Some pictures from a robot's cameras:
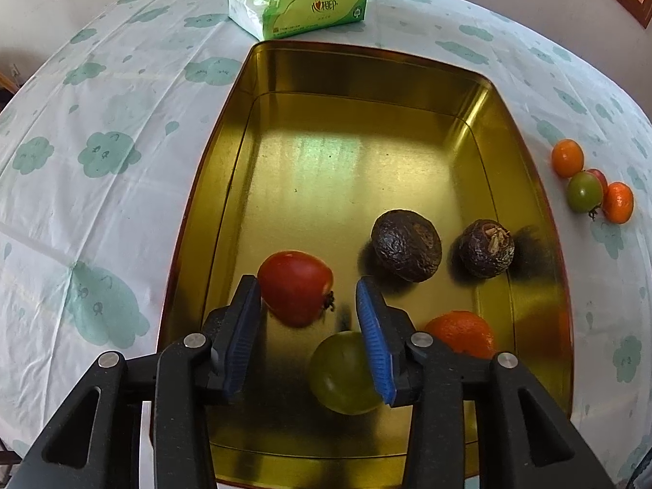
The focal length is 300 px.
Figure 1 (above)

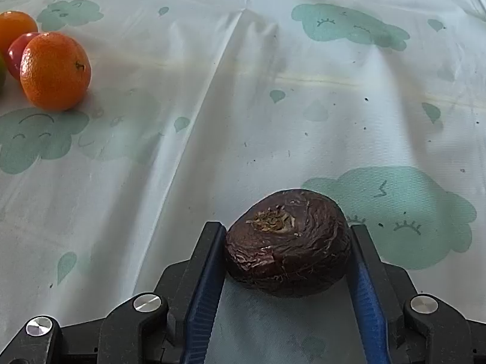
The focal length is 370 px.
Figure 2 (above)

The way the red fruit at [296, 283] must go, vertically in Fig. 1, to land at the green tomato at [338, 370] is down.
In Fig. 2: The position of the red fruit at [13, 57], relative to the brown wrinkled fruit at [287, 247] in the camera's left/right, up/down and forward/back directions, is 6.1 inches left, 3.0 inches up and 2.6 inches forward.
